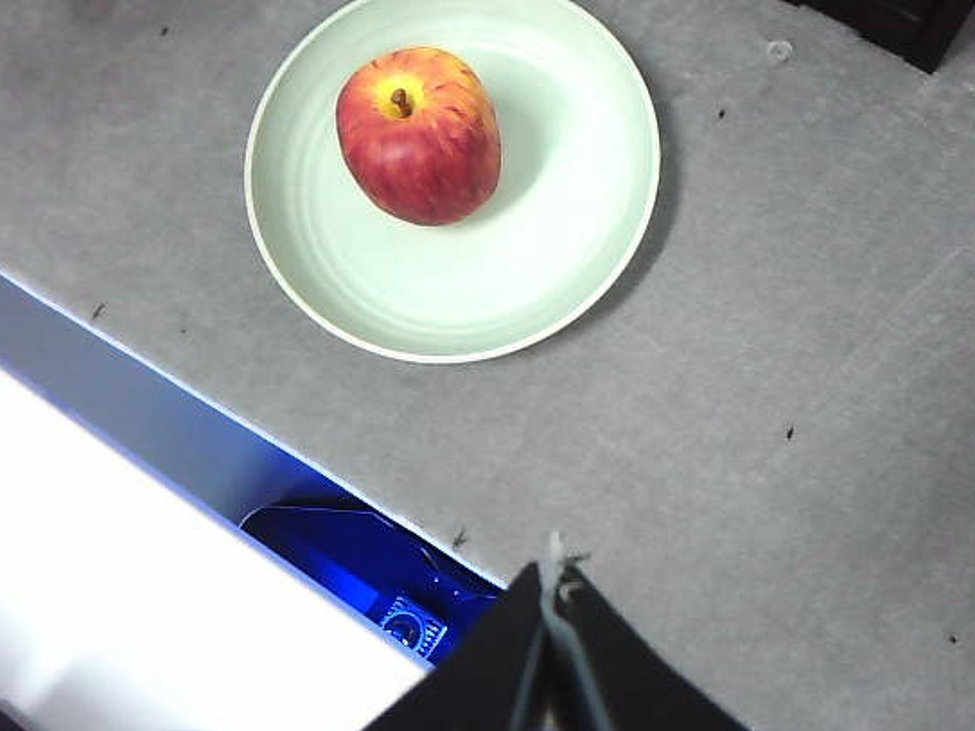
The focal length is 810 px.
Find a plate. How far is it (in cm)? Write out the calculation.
Pixel: (473, 288)
Edge pixels: (245, 181), (658, 181)
Size in pixels = 658 − 245 = 413 px
True size ≈ 19.7 cm
Depth = focal length × true size / size in pixels = 810 × 19.7 / 413 = 38.6 cm
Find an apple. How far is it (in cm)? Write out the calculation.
Pixel: (417, 126)
Edge pixels: (347, 162), (493, 113)
Size in pixels = √((493 − 347)² + (162 − 113)²) = 154 px
True size ≈ 6.7 cm
Depth = focal length × true size / size in pixels = 810 × 6.7 / 154 = 35.2 cm
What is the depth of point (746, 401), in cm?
38.1
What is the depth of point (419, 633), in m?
0.90
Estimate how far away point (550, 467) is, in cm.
38.2
